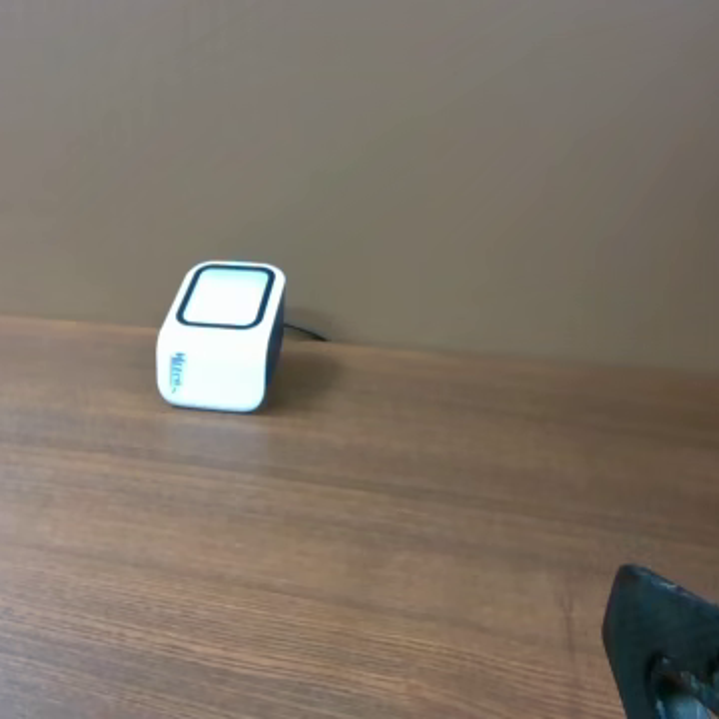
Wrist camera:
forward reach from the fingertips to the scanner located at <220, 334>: 0.395 metres.
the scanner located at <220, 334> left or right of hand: Left.
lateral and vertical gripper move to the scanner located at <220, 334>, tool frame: Left: 0.060 metres / down: 0.123 metres.
